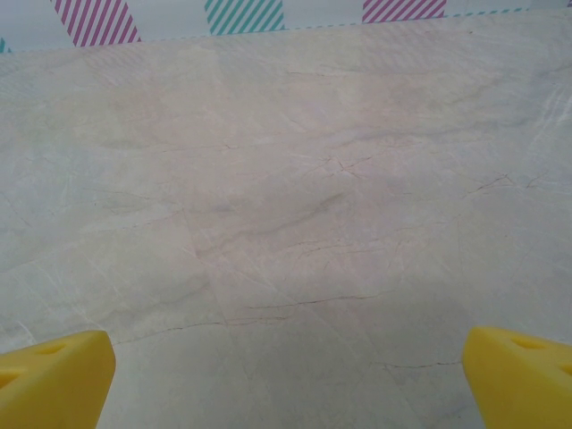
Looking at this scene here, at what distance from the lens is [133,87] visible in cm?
33.2

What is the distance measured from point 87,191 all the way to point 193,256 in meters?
0.10

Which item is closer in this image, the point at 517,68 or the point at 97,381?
the point at 97,381

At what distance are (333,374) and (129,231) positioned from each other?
147 mm

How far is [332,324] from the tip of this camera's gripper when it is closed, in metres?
0.08

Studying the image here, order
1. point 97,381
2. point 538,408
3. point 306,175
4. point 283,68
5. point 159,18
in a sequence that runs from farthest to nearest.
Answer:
point 159,18 > point 283,68 > point 306,175 > point 97,381 > point 538,408

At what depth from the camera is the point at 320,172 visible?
9.17 inches

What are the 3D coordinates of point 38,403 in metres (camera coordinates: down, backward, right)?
(0.037, -0.068, -0.048)

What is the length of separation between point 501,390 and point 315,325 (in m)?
0.10

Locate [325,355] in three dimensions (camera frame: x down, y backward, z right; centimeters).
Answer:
(6.3, -15.8, 2.0)

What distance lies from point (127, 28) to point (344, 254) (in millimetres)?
391

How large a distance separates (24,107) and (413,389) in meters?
0.39

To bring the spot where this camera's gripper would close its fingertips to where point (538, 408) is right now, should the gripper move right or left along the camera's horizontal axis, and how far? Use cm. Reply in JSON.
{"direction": "right", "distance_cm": 4.9}

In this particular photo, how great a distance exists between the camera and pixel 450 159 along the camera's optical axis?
0.23 m

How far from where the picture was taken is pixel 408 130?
0.825 feet

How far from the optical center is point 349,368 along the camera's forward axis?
0.15 meters

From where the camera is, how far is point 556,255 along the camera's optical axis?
17.7 cm

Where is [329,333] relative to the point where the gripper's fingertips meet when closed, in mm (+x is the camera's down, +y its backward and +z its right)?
(20, -71, 21)

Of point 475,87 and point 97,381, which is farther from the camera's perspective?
point 475,87

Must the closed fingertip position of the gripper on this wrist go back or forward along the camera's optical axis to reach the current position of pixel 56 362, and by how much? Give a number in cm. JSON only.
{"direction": "back", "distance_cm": 1.9}

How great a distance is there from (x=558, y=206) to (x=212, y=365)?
0.20 meters

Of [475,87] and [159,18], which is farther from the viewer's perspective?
[159,18]

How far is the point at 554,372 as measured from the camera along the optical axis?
0.07 meters

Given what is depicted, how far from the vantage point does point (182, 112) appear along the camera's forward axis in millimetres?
296

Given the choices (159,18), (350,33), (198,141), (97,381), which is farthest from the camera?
(159,18)

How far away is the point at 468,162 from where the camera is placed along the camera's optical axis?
0.23 metres

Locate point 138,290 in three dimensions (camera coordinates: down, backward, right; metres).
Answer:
(0.040, -0.190, -0.077)
